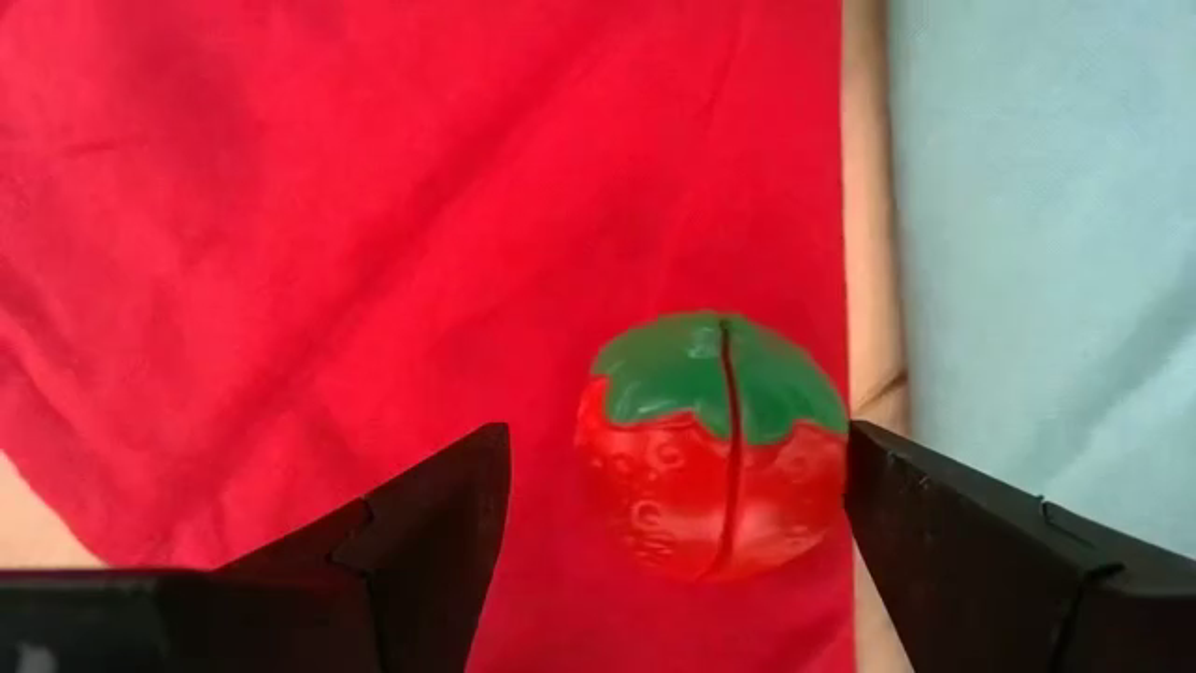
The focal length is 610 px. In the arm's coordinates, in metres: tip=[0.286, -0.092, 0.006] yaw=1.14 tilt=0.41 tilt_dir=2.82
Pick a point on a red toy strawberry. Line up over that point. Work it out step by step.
Red toy strawberry: at (714, 449)
Where the gripper would land: (659, 449)
Error right in the image ≈ 0.006 m
Error up in the image ≈ 0.003 m
Image right, in the arm's axes = (cos(yaw), sin(yaw)) = (cos(1.14), sin(1.14)) = (0.418, 0.909)
Image up, in the arm's axes = (-sin(yaw), cos(yaw)) = (-0.909, 0.418)
Move = error right × image right + error up × image up = 0.006 × (0.418, 0.909) + 0.003 × (-0.909, 0.418) = (0.000, 0.007) m
New position = tip + move = (0.286, -0.092) + (0.000, 0.007) = (0.286, -0.085) m
Length of the move = √(0.000² + 0.007²) = 0.007 m
Already lined up (within 0.02 m)? 0.007 < 0.02, so yes
